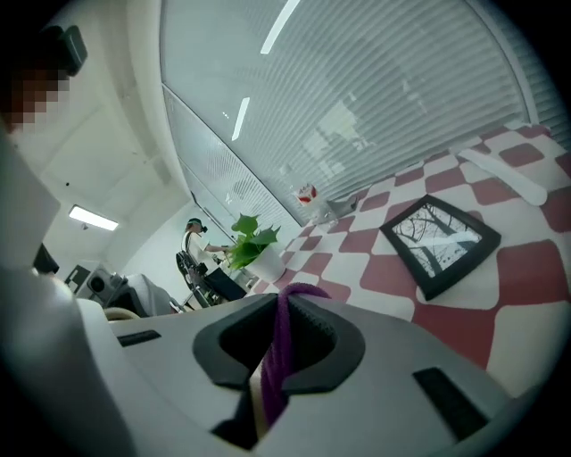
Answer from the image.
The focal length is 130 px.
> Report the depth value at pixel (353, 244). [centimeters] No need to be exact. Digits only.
27
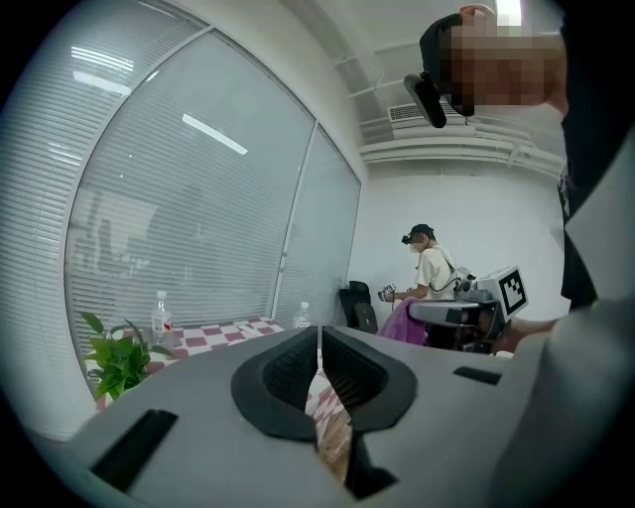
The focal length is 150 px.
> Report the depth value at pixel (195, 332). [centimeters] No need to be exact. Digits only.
51
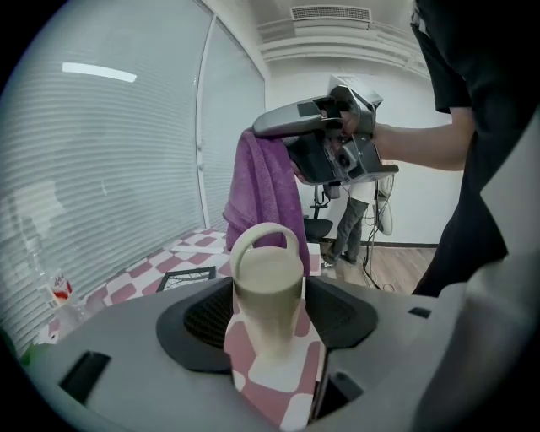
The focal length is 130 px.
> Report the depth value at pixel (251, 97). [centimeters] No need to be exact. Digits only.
103
